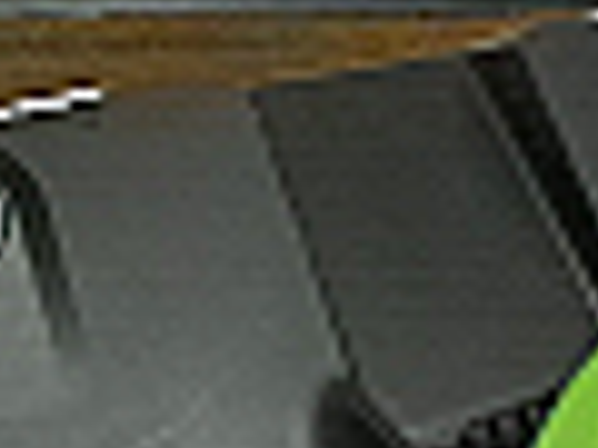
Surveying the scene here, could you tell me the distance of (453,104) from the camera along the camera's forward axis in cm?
60.4

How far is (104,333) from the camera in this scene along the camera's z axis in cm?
44.8

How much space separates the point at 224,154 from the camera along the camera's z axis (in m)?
0.50

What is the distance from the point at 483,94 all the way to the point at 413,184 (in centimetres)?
9.3

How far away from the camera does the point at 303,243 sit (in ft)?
1.60

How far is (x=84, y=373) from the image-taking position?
1.441 ft

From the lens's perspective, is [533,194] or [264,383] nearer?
[264,383]

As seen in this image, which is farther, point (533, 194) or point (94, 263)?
point (533, 194)

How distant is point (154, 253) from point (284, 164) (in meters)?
0.12

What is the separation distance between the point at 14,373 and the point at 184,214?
116mm

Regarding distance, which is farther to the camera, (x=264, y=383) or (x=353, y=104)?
(x=353, y=104)

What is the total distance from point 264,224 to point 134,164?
75 mm

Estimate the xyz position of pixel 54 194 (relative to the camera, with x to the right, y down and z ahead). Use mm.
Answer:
(-123, -15, 467)

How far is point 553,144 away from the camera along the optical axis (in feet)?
1.87

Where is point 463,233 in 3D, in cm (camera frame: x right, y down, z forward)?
(10.2, 0.6, 55.5)

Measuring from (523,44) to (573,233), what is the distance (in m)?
0.13

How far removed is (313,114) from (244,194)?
0.10 m

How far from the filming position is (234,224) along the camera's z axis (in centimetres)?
48.4

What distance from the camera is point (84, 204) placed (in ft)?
1.54

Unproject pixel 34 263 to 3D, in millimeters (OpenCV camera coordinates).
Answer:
(-129, 20, 451)

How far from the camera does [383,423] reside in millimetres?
435
